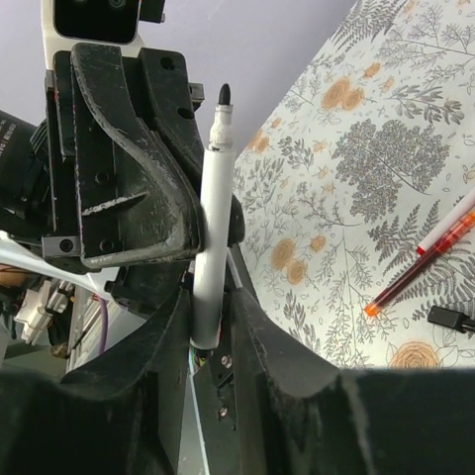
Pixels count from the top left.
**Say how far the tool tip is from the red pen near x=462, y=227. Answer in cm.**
About 25.7 cm.

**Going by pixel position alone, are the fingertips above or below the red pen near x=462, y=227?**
Below.

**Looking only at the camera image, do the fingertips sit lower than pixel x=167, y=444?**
No.

